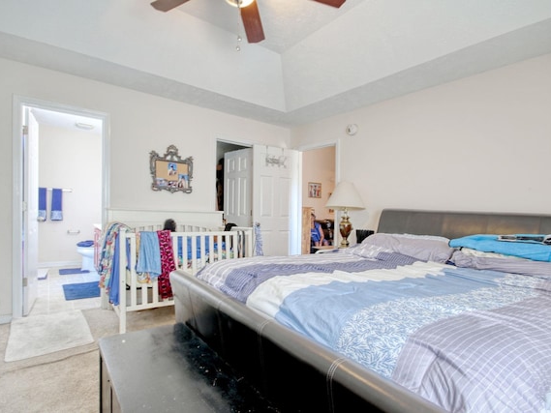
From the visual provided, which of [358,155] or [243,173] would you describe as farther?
[243,173]

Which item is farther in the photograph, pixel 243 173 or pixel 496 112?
pixel 243 173

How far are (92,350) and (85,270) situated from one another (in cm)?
345

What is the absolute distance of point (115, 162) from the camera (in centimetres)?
340

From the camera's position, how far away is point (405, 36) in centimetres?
263

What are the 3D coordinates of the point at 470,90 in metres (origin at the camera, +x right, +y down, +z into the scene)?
(1.83, -1.09, 2.88)

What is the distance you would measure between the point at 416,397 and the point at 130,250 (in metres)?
2.49

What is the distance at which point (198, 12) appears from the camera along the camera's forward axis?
290cm

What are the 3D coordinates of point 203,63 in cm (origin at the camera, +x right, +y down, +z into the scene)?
(-76, -152, 325)

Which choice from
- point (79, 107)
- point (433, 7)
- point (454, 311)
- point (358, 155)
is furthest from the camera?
point (358, 155)

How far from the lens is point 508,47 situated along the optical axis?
7.82ft

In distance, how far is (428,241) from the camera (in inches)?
98.9

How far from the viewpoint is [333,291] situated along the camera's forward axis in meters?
1.34

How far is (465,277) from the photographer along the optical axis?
5.88ft

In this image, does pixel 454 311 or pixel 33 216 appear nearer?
pixel 454 311

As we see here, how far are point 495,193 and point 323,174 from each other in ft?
12.7

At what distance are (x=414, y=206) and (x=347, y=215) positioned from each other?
2.71 ft

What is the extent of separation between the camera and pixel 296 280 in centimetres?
151

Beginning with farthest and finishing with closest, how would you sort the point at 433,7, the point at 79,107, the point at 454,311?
the point at 79,107 → the point at 433,7 → the point at 454,311

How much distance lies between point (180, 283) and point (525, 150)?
289 cm

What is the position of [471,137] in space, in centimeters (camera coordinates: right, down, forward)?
(183, -64, 287)

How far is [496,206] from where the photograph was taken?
8.84ft

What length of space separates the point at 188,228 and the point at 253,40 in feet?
7.48
